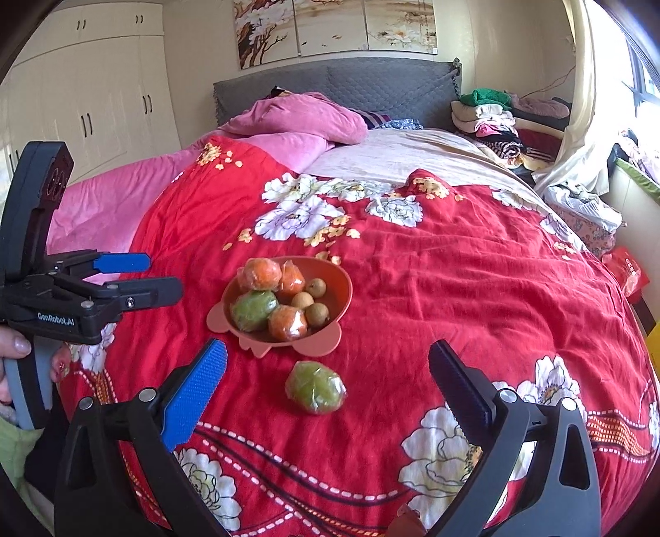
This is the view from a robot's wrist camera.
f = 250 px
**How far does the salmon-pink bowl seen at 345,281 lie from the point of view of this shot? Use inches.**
About 11.1 in

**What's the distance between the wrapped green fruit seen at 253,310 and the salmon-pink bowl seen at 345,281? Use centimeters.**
About 10.5 cm

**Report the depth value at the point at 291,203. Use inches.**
About 19.8 in

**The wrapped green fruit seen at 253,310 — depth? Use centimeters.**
About 25.4 cm

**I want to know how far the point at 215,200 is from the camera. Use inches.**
About 18.3 in

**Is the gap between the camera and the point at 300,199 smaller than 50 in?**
Yes

